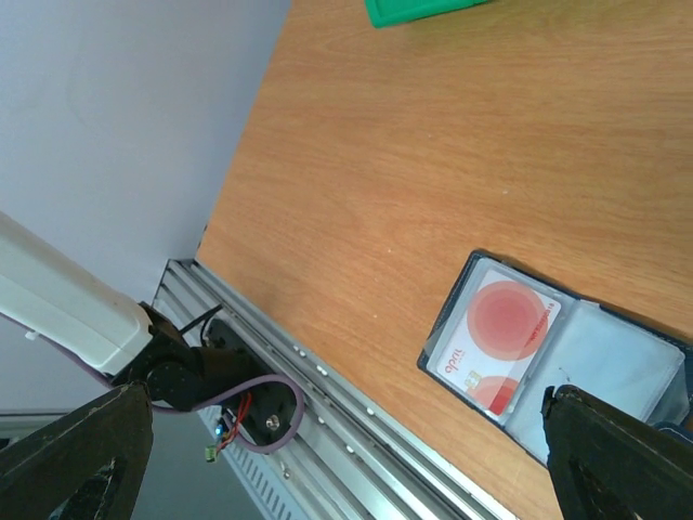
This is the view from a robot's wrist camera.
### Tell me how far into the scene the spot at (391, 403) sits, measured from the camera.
13.9 in

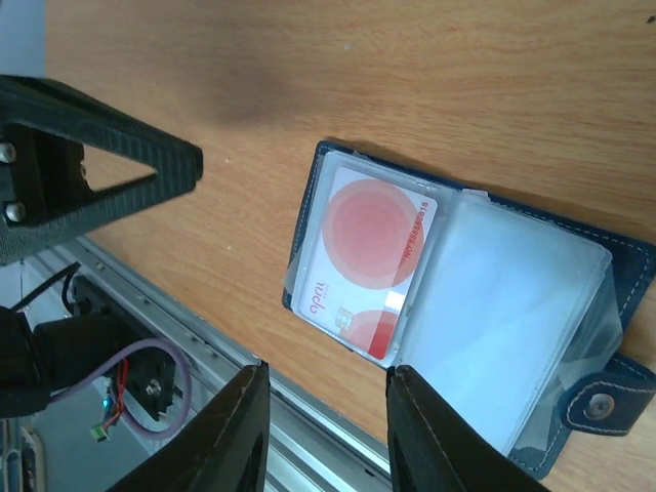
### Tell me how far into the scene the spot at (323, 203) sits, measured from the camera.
8.3 in

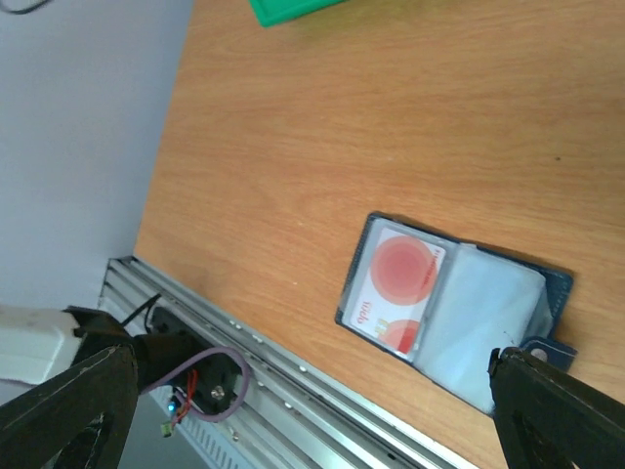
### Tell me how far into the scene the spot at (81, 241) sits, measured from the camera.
26.1 in

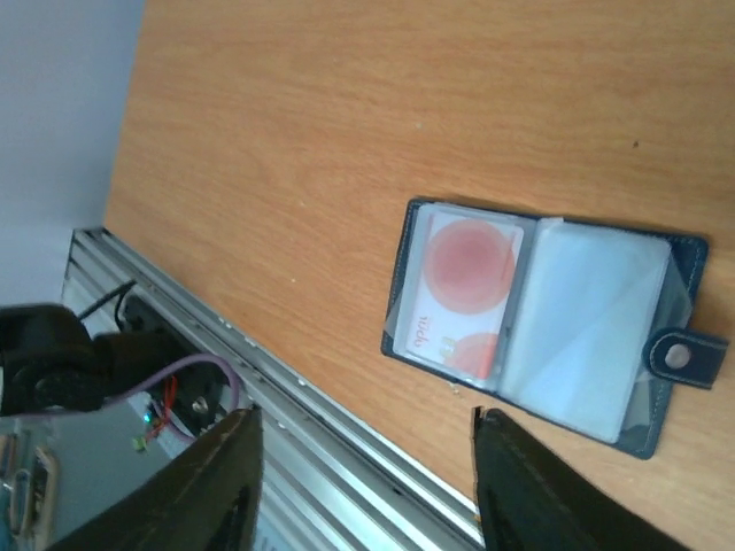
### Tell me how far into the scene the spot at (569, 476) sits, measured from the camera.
2.5 in

